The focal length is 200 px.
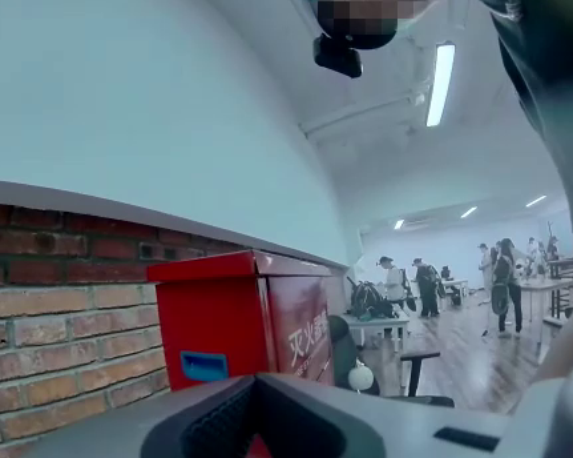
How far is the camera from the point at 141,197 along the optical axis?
34.2cm

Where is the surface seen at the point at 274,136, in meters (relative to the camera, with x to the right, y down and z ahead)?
(-0.059, -0.544, 1.172)

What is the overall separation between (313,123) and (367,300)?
201.0 cm

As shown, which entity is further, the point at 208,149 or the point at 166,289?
the point at 208,149

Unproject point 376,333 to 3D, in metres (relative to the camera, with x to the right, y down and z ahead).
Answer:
(1.631, 1.729, 3.091)

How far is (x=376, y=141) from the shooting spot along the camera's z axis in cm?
277.8

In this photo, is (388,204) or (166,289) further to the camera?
(388,204)

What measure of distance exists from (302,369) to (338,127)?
7.334 ft

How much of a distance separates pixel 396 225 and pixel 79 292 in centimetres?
444.9

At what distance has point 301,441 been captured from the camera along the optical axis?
56 mm

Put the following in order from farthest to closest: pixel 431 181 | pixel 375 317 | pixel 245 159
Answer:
pixel 431 181 > pixel 375 317 > pixel 245 159

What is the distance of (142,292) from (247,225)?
1.294 ft

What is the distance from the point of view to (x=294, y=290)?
0.278 metres

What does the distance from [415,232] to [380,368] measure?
8.790 feet

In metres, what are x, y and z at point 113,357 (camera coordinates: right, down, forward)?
(-0.374, 0.265, 0.279)

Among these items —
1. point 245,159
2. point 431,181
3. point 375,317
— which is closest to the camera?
point 245,159

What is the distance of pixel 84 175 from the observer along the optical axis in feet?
0.798

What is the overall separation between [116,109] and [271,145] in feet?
2.744

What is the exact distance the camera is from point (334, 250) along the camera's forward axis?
2103 mm

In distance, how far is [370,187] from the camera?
3147mm

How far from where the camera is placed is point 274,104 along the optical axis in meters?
1.365

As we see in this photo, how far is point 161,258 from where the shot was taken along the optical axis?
480 mm

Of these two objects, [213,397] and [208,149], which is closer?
[213,397]
